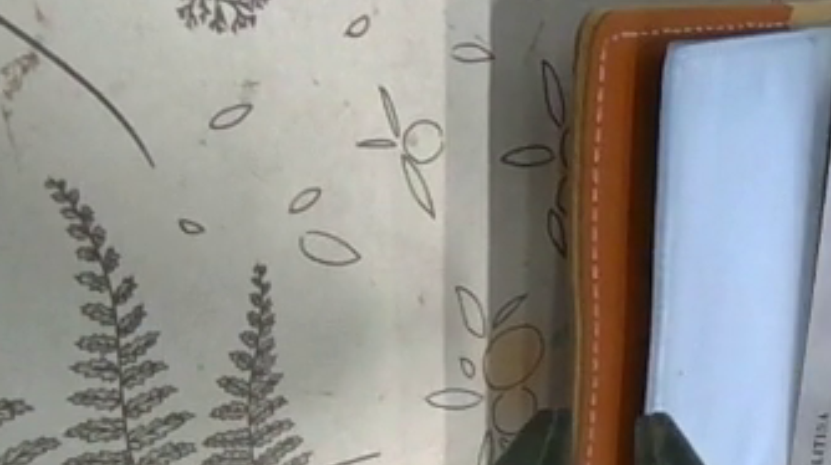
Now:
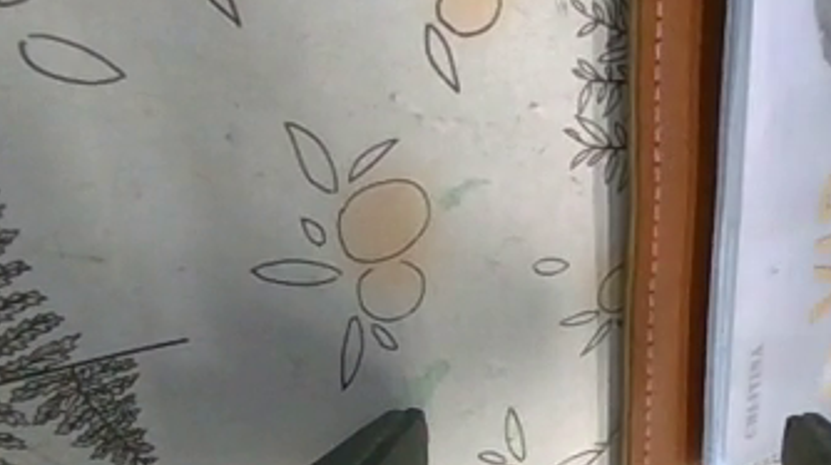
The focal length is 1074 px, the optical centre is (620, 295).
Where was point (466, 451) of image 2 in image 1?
out of view
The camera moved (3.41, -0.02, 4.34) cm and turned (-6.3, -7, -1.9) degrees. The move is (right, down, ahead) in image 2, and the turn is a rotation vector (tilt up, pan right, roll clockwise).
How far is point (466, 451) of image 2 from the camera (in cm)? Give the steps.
In image 1: out of view, so can't triangulate
Depth by eye ≈ 15.8 cm
